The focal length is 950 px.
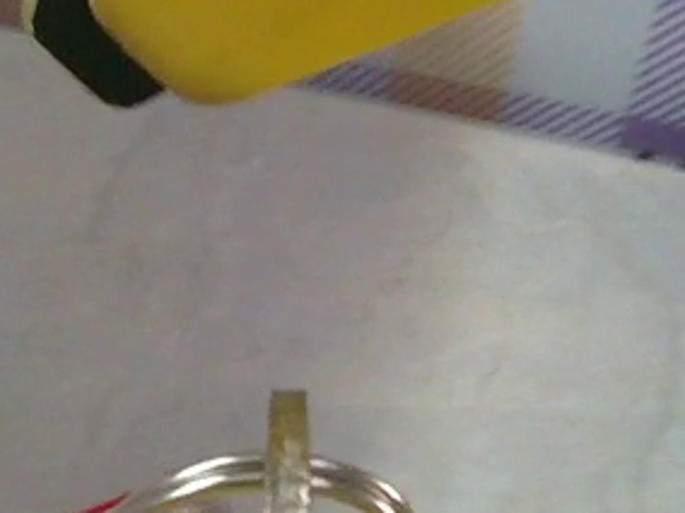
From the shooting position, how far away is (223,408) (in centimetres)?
41.2

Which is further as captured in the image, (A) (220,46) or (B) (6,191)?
(B) (6,191)

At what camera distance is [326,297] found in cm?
48.0

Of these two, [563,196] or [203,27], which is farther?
[563,196]

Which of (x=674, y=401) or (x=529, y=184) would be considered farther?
(x=529, y=184)

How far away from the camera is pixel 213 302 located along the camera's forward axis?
470mm

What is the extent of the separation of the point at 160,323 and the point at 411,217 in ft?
0.541

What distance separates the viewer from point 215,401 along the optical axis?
0.416 metres

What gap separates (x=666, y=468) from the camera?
1.344 ft

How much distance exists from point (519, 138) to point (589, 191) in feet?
0.227

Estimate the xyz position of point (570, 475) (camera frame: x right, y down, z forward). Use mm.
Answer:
(95, 92, 401)

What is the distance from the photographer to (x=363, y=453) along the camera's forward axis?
15.72 inches

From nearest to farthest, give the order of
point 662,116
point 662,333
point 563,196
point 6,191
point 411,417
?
point 411,417 → point 662,333 → point 6,191 → point 563,196 → point 662,116

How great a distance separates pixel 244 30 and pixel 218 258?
43.2 centimetres

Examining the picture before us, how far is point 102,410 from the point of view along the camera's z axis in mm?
404

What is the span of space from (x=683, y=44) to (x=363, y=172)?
253 millimetres

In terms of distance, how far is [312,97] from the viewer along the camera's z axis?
651 millimetres

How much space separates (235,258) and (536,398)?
17.0cm

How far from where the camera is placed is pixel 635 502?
1.289 feet

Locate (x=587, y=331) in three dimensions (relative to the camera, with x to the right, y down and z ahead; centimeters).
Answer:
(12.1, 3.7, 47.7)

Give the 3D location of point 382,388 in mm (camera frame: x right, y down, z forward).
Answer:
(18, 60, 432)

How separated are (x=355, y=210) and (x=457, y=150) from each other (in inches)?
3.95

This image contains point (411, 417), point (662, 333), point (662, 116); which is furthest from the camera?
point (662, 116)
